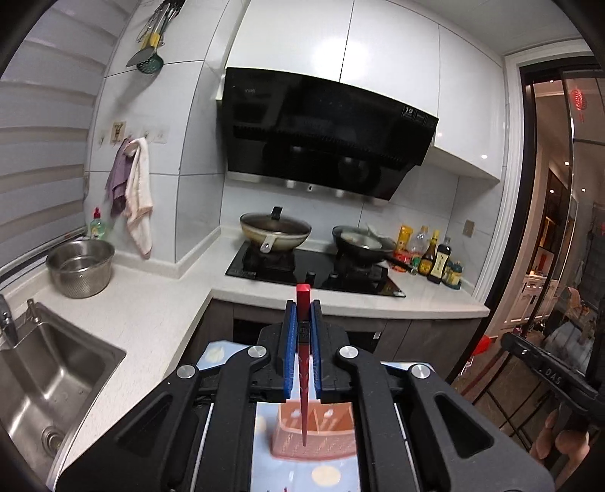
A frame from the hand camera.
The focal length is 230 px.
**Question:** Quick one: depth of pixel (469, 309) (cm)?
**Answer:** 89.5

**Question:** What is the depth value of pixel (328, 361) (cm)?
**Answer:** 7.5

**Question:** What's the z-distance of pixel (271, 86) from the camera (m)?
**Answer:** 0.722

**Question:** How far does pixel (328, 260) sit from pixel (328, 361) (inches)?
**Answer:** 44.1

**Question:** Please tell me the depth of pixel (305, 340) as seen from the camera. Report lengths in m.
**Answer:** 0.117

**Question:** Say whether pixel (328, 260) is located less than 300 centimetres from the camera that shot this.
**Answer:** yep

